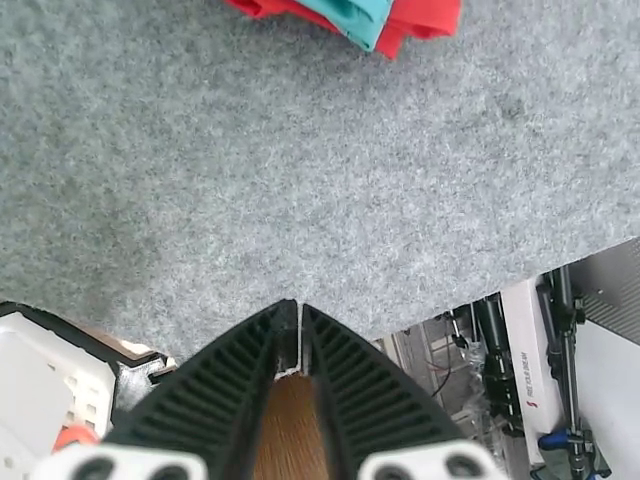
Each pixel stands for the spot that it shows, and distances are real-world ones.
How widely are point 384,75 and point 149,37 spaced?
0.105 meters

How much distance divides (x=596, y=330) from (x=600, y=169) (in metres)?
0.858

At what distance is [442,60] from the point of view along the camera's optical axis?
0.724ft

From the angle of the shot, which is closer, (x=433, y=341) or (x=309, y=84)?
(x=309, y=84)

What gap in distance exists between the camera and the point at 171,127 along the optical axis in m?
0.199

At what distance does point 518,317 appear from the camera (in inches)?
40.63

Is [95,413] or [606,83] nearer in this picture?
[95,413]

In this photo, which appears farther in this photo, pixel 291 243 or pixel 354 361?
pixel 291 243

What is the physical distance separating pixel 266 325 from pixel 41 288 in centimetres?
14.1

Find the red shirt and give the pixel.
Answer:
(424, 19)

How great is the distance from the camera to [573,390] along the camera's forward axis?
3.468 feet

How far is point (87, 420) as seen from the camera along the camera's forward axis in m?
0.213

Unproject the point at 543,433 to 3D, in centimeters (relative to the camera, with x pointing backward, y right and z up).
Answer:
(-116.7, 55.1, -49.8)

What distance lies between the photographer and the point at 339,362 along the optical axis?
104mm

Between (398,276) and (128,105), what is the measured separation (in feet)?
0.516

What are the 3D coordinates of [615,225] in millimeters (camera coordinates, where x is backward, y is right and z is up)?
(-277, 175, 9)

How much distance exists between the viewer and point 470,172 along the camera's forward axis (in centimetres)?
24.3

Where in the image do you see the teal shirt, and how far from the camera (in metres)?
[356,21], 0.154 metres

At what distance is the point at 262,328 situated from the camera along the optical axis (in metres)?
0.117
